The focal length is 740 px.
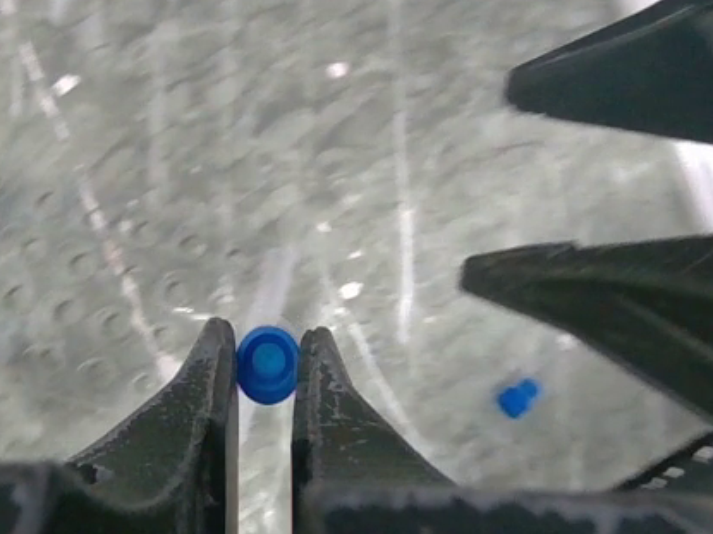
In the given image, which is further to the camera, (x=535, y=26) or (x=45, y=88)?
(x=535, y=26)

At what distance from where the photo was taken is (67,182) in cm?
28.2

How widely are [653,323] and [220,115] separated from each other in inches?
7.75

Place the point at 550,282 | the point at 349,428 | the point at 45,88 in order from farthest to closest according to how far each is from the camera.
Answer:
the point at 45,88, the point at 550,282, the point at 349,428

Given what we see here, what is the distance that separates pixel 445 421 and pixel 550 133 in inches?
5.52

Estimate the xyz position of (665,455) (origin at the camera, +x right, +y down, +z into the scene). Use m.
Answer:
(0.145, 0.089, 0.359)

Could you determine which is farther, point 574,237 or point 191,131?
point 574,237

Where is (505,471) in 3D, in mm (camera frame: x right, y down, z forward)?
(66, 90, 334)

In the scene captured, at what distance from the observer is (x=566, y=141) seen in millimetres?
350

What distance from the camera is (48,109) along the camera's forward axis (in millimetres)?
281

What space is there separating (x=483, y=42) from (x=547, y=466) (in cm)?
19.4

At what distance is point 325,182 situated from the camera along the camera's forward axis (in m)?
0.31

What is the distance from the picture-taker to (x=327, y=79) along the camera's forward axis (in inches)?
12.44

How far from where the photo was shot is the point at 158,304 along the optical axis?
290mm

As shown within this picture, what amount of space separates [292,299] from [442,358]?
7.1 cm

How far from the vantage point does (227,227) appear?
11.82 inches

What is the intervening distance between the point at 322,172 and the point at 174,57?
0.08 meters

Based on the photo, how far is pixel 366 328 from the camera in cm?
31.7

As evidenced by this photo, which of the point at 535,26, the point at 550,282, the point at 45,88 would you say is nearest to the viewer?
the point at 550,282

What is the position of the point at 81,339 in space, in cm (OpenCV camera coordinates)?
(-10.6, 2.8, 28.1)

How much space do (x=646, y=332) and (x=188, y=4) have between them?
224 millimetres

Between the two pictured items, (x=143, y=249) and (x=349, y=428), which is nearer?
(x=349, y=428)

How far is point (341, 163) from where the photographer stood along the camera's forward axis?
316 mm
